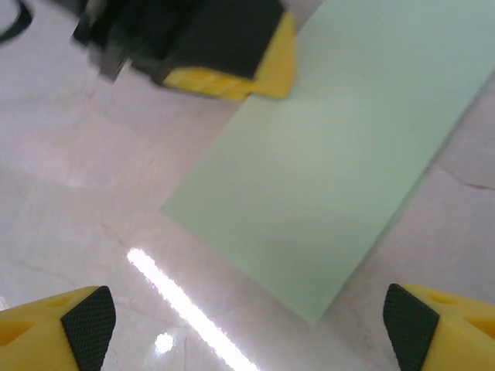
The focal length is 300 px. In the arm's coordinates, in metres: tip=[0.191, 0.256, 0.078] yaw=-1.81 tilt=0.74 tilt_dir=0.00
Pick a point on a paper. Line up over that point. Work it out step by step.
Paper: pixel (332, 170)
Spot straight below the gripper: (277, 286)
Gap right in the image ≈ 0.033 m
Gap up in the image ≈ 0.060 m
Image right, in the arm's axes = (cos(yaw), sin(yaw)) = (cos(-1.81), sin(-1.81)) = (-0.237, -0.972)
Image up, in the arm's axes = (-sin(yaw), cos(yaw)) = (0.972, -0.237)
Move = gap right · image right + gap up · image up = 0.033 · (-0.237, -0.972) + 0.060 · (0.972, -0.237) = (0.050, -0.046) m
Goal = tip + move = (0.191, 0.256) + (0.050, -0.046) = (0.241, 0.210) m
Length of the move = √(0.050² + (-0.046)²) = 0.068 m
Lined up already (within 0.02 m)? 0.068 ≥ 0.02, so no
